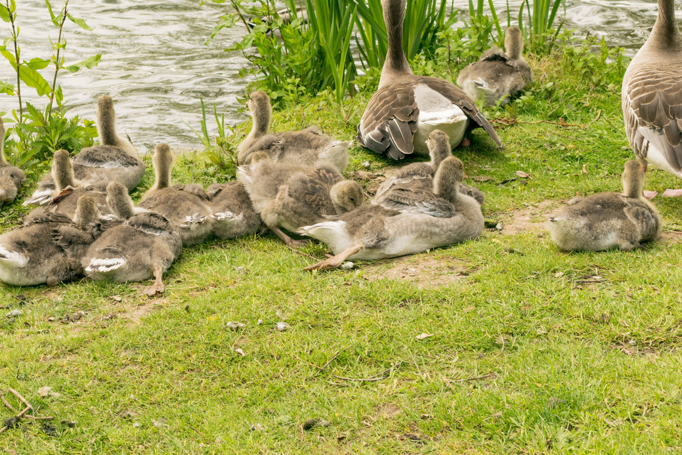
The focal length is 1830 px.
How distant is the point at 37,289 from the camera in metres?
15.4

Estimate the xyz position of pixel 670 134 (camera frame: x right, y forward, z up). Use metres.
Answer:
(2.94, 16.42, 0.83)

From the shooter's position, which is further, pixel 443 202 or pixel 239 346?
pixel 443 202

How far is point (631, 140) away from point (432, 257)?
312 centimetres

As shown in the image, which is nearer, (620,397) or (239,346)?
(620,397)

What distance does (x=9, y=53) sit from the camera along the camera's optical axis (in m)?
20.3

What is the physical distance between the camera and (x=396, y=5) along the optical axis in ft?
71.1

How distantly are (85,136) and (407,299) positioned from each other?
8.82 metres

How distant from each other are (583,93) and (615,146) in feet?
11.0

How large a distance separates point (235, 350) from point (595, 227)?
3467mm

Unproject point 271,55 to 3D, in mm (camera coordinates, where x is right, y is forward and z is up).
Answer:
(-988, 25921, 2445)

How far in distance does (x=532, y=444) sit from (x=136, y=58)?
909 inches

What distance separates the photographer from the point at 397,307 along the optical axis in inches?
538

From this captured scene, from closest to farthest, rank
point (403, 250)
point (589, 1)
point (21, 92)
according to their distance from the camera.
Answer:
point (403, 250)
point (21, 92)
point (589, 1)

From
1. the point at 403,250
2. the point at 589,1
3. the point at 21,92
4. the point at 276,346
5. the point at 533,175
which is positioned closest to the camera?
the point at 276,346

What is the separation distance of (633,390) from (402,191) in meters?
5.45

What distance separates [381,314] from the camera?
13.5 metres

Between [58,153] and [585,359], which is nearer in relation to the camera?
[585,359]

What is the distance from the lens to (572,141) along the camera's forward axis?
21065mm

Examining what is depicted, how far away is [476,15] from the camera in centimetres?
2688

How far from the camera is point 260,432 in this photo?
11.0 metres

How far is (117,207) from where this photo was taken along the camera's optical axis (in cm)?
1650

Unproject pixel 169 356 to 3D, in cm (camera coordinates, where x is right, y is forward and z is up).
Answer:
(-120, 1278, -91)
